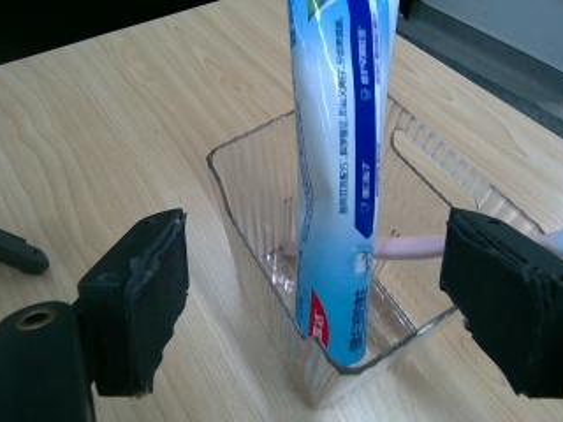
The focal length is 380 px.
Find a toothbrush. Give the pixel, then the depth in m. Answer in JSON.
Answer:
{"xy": [412, 245], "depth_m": 0.172}

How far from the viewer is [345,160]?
0.512 ft

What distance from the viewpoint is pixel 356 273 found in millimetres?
169

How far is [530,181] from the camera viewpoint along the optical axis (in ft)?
0.999

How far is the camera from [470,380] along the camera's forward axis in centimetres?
21.4

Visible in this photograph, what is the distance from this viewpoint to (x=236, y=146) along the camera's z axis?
0.174m

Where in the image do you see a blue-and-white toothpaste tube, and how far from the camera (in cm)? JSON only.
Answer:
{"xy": [342, 176], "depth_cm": 15.7}

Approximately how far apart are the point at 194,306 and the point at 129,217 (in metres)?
0.088

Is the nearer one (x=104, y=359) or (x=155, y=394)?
(x=104, y=359)

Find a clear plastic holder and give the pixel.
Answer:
(257, 192)

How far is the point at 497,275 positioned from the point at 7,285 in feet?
0.914

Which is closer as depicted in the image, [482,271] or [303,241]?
[482,271]

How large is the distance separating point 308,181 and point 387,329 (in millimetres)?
118

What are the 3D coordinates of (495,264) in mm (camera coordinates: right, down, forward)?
(44, 11, 77)

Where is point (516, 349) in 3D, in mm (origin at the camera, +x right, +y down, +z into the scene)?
(45, 26, 72)

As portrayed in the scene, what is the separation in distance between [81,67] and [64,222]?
0.640 feet

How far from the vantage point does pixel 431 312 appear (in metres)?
0.231

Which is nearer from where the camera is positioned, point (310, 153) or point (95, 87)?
point (310, 153)

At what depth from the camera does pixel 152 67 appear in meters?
0.387

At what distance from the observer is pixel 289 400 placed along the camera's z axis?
20.7 centimetres
